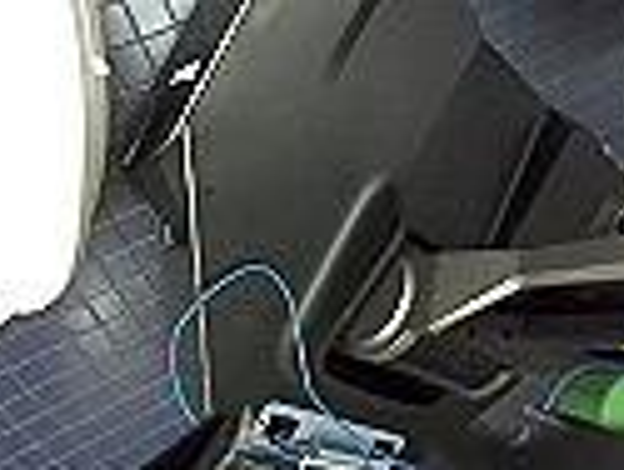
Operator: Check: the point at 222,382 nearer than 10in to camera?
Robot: no
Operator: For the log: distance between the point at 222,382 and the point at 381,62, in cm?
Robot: Approximately 35.6cm.
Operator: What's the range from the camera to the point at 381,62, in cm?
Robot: Somewhere near 44.3cm.
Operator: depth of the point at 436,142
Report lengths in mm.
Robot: Close to 549mm.
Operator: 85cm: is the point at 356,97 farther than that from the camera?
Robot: no
